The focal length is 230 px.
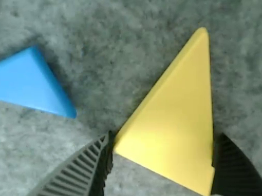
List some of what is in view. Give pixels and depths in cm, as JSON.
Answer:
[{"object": "light blue triangle", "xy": [22, 84], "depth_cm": 9.4}]

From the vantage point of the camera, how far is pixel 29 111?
107 millimetres

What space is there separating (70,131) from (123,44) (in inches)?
1.92

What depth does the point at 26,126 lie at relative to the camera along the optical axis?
0.110 metres

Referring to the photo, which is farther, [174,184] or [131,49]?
[174,184]

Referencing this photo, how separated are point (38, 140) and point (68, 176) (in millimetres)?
33

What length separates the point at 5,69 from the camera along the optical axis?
0.300 feet

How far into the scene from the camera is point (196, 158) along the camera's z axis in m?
0.114

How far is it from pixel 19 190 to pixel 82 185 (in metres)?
0.063

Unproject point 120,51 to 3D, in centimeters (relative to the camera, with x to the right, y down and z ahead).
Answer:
(-0.4, -1.9, 9.4)

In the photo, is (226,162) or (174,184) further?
(174,184)

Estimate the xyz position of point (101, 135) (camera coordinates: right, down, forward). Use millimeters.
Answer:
(-14, 18, 113)

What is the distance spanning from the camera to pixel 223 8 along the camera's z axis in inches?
3.43

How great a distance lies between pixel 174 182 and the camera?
13.0cm

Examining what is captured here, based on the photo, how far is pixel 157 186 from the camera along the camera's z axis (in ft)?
0.429

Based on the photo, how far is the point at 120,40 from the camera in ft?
0.301
